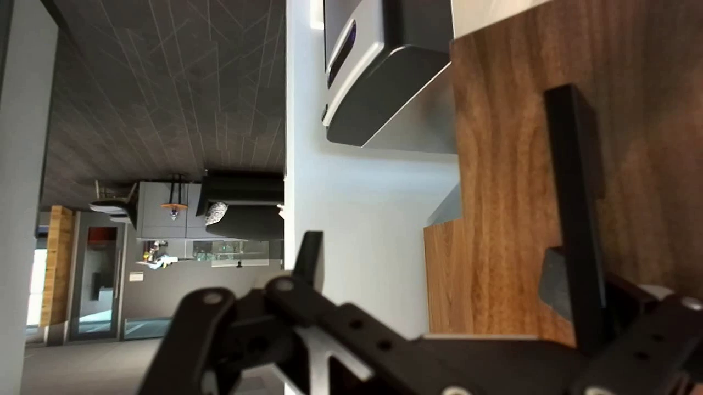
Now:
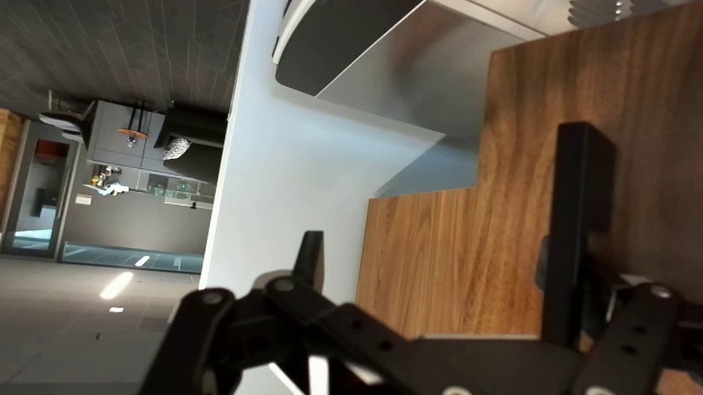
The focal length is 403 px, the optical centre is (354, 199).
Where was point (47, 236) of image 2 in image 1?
[108, 317]
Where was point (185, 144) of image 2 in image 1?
[223, 207]
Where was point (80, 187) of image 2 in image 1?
[132, 265]
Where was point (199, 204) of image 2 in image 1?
[244, 262]
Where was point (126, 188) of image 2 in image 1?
[175, 259]
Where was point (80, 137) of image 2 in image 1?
[127, 218]
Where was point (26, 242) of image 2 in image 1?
[89, 326]
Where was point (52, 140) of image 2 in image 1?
[101, 226]
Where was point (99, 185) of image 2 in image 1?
[150, 260]
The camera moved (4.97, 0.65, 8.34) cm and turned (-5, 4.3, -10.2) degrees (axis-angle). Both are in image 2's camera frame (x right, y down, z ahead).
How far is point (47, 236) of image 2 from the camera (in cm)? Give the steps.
Same point in image 1: (108, 317)
Lens distortion: small
With the camera's turn undone = (108, 317) rotated by (5, -4.3, 10.2) degrees = (54, 236)
Disparity in x = 54 - 47 = 7 px, too small to triangulate
Depth by eye ≈ 648.9 cm
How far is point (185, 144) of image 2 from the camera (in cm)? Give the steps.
Same point in image 1: (223, 207)
Lens distortion: small
With the camera's turn undone = (223, 207) rotated by (5, -4.3, 10.2) degrees = (192, 145)
Disparity in x = 192 - 185 = 7 px, too small to triangulate
Depth by eye ≈ 500.1 cm
